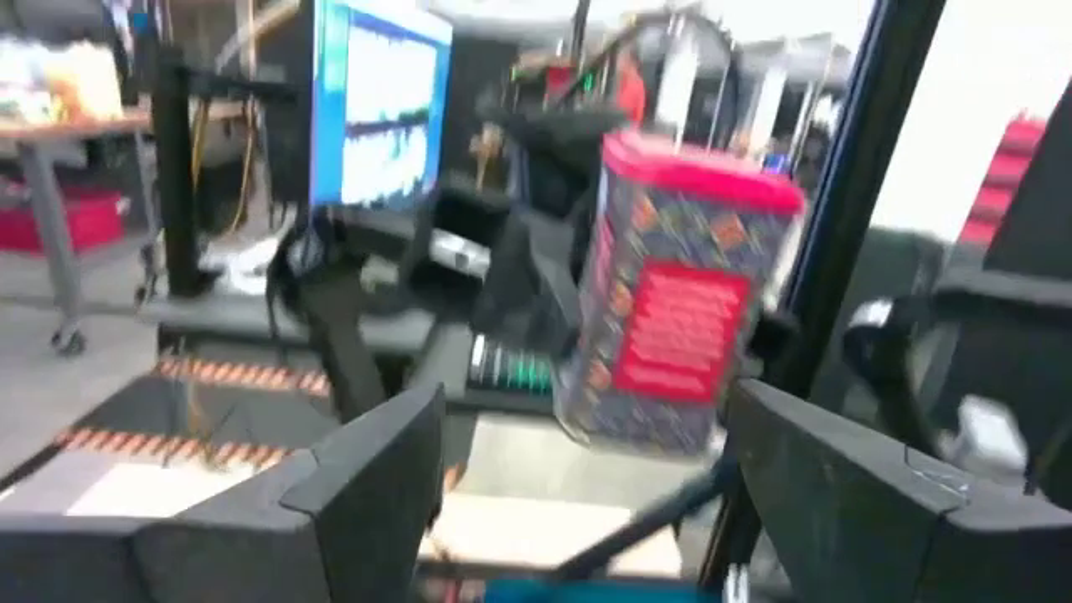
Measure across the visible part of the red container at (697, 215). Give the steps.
Actual size ≈ 4.6 cm
Opposite edges: (581, 281), (752, 315)
Size in pixels = sqrt((752 - 581)^2 + (315 - 281)^2) = 174 px
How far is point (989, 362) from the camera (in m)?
1.616
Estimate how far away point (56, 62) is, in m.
2.349
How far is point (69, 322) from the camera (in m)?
2.478
